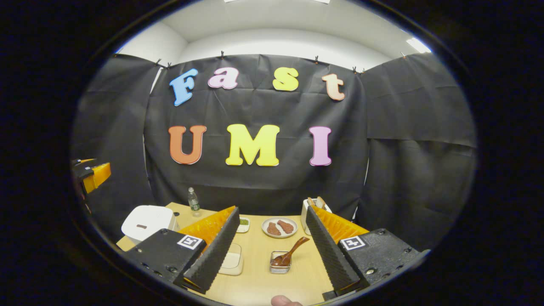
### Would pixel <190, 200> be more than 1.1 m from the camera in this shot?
no

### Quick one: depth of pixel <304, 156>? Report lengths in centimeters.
95.0 cm

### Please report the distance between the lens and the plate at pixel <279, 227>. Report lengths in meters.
0.688 m

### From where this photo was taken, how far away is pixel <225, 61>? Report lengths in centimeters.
85.4 cm

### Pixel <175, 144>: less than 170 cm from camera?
yes

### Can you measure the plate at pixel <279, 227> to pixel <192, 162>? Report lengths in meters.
0.763 m

